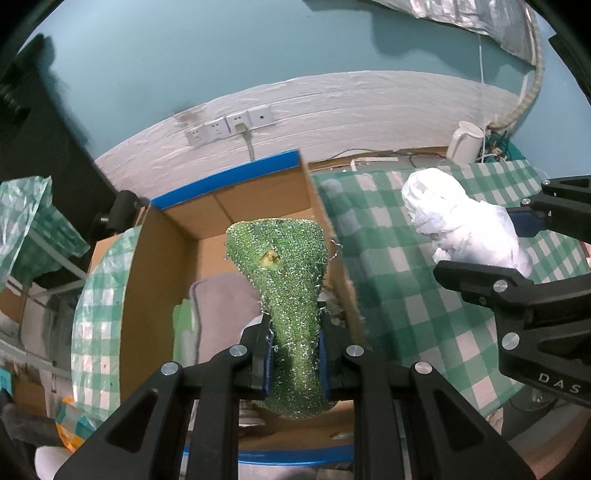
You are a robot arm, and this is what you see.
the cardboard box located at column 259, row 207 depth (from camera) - 32.5 cm
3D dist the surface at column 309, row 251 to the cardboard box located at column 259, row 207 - 22.2 cm
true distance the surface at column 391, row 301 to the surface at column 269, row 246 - 18.6 cm
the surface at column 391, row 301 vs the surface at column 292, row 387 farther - The surface at column 391, row 301
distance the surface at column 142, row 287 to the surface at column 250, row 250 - 20.0 cm
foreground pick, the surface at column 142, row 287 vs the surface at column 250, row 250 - The surface at column 250, row 250
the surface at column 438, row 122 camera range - 74.2 cm
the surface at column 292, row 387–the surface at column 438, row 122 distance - 110.9 cm
